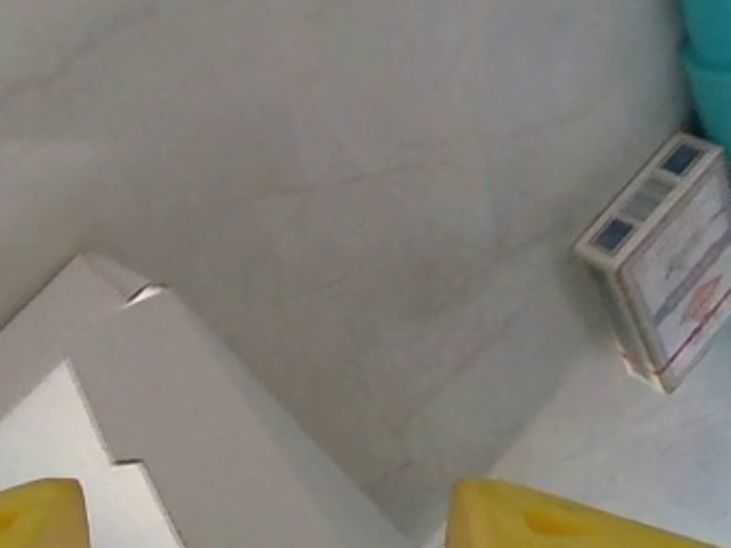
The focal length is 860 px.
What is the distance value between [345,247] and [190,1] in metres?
0.087

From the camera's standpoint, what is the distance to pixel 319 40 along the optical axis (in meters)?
0.208

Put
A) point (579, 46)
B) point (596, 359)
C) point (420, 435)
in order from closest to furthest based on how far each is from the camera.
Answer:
point (579, 46) < point (420, 435) < point (596, 359)

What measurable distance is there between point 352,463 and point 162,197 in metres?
0.125

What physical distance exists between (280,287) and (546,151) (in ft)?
0.336

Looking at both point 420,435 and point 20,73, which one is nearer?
point 20,73

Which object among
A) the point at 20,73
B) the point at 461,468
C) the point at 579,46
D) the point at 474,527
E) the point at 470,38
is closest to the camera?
the point at 474,527

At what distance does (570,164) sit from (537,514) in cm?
22.1

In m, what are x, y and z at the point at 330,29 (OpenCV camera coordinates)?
(-0.009, -0.060, 0.208)

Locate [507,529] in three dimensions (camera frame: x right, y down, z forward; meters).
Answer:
(0.012, 0.022, 0.080)

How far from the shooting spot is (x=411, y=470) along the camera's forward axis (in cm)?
30.7

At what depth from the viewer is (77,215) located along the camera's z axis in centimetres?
18.7

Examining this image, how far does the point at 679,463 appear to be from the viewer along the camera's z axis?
44.2cm

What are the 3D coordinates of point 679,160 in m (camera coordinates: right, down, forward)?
(0.110, -0.041, 0.314)

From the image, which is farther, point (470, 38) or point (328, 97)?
point (470, 38)

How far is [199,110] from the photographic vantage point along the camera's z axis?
0.640 ft

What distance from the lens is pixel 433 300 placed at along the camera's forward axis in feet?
0.908

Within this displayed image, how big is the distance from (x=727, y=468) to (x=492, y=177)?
290mm

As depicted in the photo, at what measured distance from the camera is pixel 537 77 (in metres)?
0.263

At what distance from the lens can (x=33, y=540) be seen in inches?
2.91

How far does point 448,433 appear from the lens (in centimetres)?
31.2

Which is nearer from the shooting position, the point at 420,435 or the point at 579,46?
the point at 579,46

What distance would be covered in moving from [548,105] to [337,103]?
0.083 m
